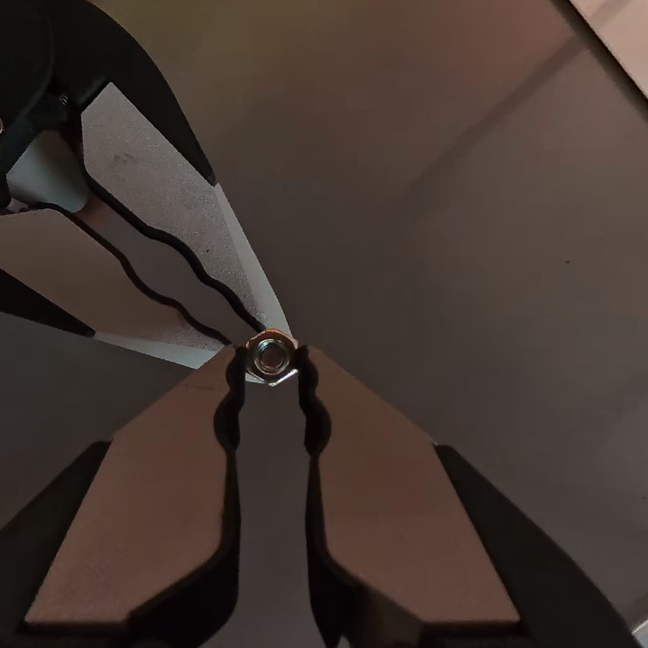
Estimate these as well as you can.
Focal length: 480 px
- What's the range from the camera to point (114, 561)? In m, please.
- 0.064 m
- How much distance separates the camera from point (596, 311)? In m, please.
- 0.257 m
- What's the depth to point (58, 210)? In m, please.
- 0.145 m
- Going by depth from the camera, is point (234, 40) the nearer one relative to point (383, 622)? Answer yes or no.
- no
